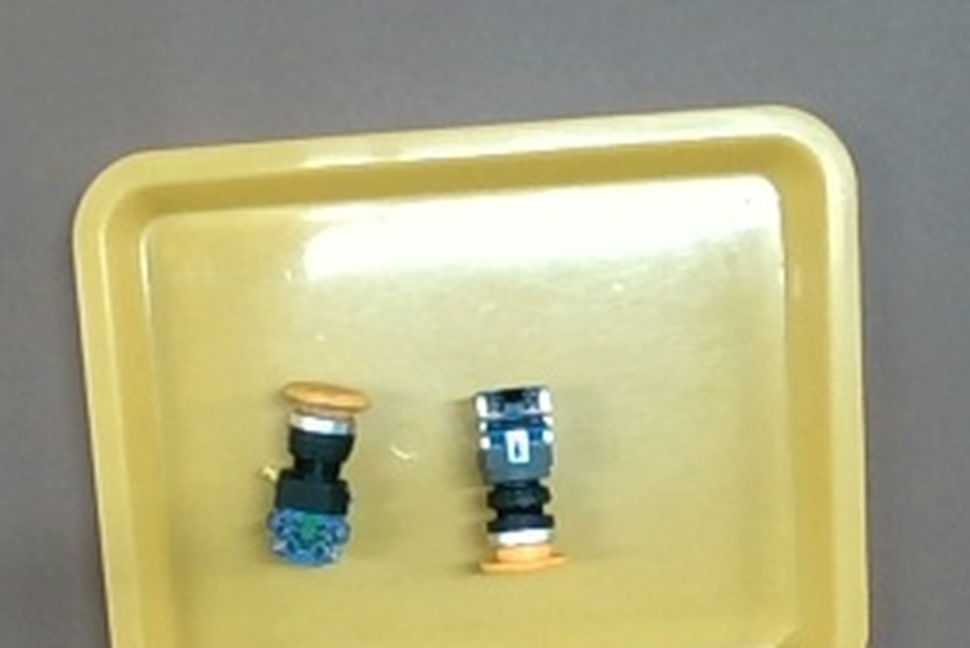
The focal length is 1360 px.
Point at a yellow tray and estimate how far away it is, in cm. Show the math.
Position in the image: (656, 271)
Edges: (96, 459), (858, 405)
Size in the image = √((858 - 96)² + (459 - 405)²) = 764 px
True size ≈ 33.0 cm
Distance from the camera = focal length · true size / size in the image = 1360 · 33.0 / 764 = 58.7 cm
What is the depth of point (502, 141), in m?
0.58
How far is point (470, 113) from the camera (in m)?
0.59
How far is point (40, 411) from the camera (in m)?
0.61
